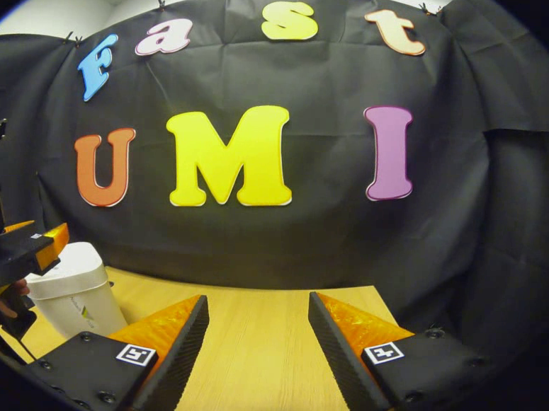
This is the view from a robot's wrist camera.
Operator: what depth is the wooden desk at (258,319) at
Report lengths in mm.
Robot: 568 mm
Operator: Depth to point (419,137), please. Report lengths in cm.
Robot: 53.7 cm
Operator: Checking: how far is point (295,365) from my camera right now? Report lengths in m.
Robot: 0.391 m
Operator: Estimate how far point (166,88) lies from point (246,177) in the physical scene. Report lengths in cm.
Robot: 41.7 cm
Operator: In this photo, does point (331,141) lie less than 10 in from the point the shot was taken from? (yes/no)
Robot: no
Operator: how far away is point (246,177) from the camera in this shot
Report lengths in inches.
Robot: 23.0 in
